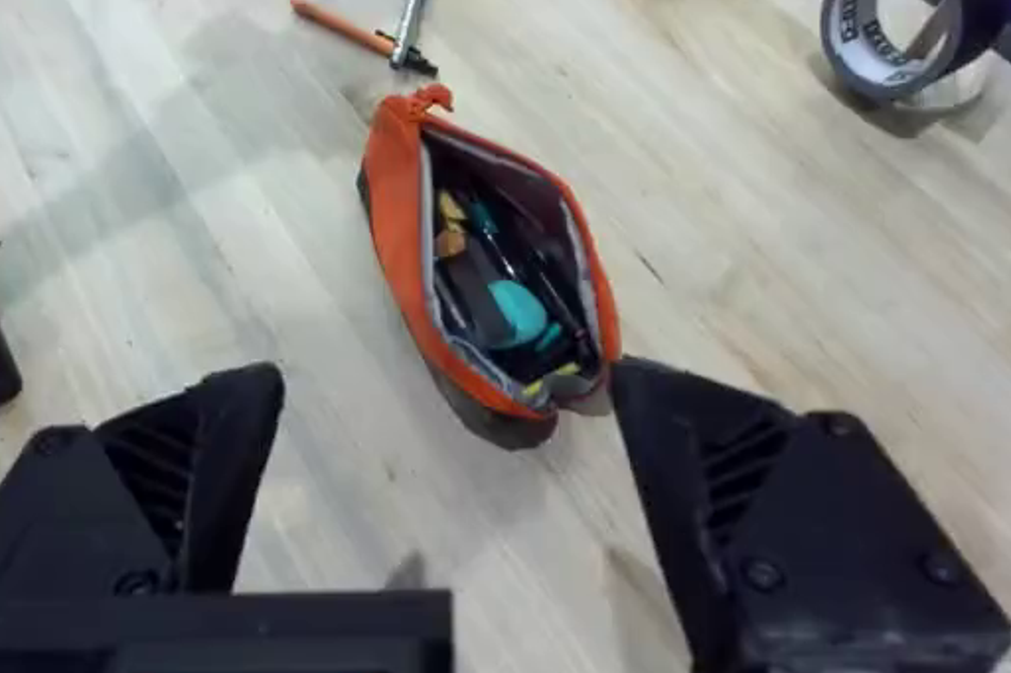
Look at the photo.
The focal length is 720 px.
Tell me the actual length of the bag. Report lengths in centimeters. 19.9
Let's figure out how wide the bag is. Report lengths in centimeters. 10.9
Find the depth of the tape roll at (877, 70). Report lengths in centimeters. 48.9
